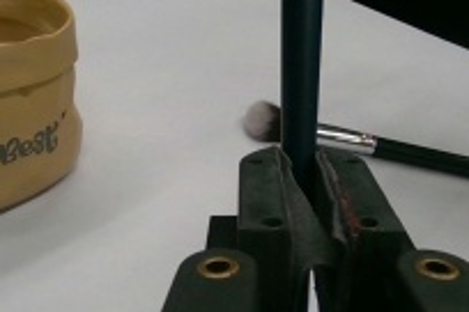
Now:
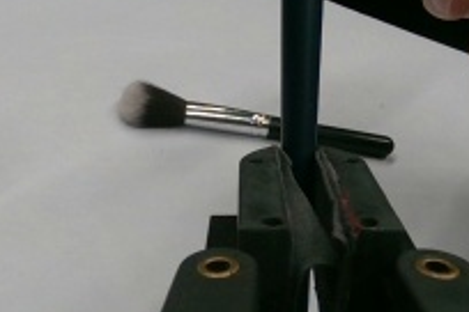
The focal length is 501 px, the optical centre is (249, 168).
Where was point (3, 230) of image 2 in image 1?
[169, 222]
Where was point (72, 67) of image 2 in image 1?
[198, 86]
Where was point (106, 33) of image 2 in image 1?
[221, 55]
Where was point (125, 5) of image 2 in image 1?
[232, 29]
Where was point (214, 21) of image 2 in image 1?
hidden
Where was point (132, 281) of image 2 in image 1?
hidden
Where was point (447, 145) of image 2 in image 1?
out of view
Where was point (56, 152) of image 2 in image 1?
[198, 160]
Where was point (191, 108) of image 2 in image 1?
hidden
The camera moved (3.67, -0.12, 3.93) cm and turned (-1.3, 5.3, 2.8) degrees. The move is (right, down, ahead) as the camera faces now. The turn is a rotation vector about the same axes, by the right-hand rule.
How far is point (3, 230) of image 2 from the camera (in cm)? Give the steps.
Match in image 1: (169, 222)
Lens distortion: small
Without the rotation = (169, 222) rotated by (1.3, -5.3, -2.8) degrees = (123, 216)
Parallax in x = 123 − 3 = 120 px
Pixels from centre = 123 − 249 = -126 px
Depth = (focal length × move right − pixels from centre × move ahead) ÷ parallax = (501 × 3.67 − (-126) × 3.93) ÷ 120 = (1838.67 − (-495.18)) ÷ 120 = 2333.85 ÷ 120 = 19.4 cm
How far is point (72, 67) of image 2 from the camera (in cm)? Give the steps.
Match in image 1: (198, 86)
Lens distortion: small
Without the rotation = (198, 86) rotated by (1.3, -5.3, -2.8) degrees = (146, 77)
Parallax in x = 146 − 72 = 74 px
Pixels from centre = 146 − 249 = -103 px
Depth = (focal length × move right − pixels from centre × move ahead) ÷ parallax = (501 × 3.67 − (-103) × 3.93) ÷ 74 = (1838.67 − (-404.79)) ÷ 74 = 2243.46 ÷ 74 = 30.3 cm
